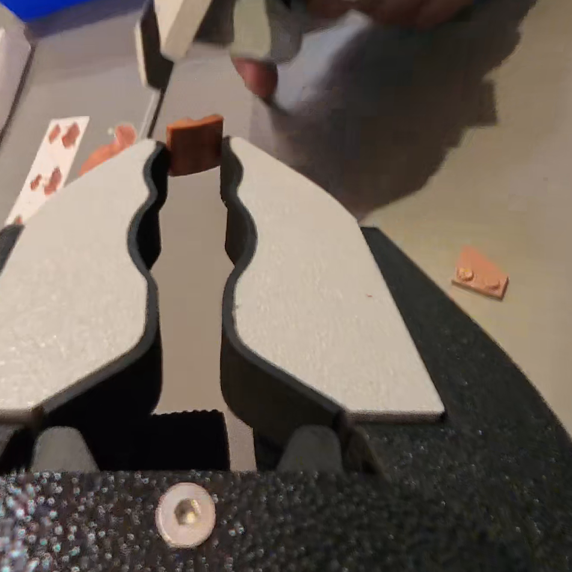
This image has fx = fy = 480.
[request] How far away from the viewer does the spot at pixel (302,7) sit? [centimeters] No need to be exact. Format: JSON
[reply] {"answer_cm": 18}
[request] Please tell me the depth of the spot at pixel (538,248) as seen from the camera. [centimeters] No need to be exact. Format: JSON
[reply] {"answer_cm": 19}
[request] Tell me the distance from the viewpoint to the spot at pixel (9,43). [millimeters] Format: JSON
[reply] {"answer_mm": 307}
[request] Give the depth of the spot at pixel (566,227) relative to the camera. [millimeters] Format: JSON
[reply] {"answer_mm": 186}
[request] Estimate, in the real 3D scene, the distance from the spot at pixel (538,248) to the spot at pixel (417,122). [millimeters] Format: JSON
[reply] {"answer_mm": 69}
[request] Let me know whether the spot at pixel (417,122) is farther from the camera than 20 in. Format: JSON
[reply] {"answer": false}
